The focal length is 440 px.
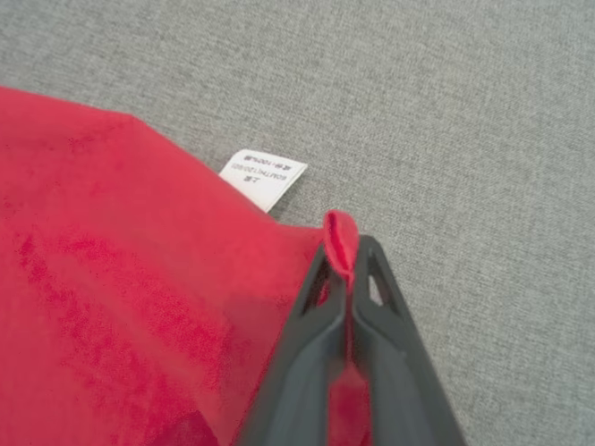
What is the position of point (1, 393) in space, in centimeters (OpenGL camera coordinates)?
(-8.7, -5.0, -13.4)

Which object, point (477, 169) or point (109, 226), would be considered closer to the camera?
point (109, 226)

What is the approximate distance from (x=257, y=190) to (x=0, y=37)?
0.351 ft

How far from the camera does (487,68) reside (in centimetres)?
17.9

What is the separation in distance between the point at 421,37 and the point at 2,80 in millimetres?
158

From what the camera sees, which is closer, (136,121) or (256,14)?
(136,121)

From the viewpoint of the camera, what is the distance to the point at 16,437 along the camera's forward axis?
0.132 m

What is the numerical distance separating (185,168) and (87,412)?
0.079 meters

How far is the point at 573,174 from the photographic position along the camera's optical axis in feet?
0.568

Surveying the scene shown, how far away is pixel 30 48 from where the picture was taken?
0.159 m

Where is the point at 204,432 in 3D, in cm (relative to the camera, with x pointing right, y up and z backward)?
(-2.8, -6.4, -13.7)

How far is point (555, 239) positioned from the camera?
16.7 cm

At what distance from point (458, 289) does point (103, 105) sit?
0.144 metres

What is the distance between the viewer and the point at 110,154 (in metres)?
0.144

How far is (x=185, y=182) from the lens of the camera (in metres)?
0.143

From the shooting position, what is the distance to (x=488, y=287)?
16.1 cm

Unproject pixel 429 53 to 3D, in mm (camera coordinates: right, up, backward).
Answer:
(54, 70, -176)

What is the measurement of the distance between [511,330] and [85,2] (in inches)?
7.86

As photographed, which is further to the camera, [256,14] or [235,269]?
[256,14]

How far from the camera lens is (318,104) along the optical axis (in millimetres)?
166

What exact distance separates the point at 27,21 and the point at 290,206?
4.57 inches
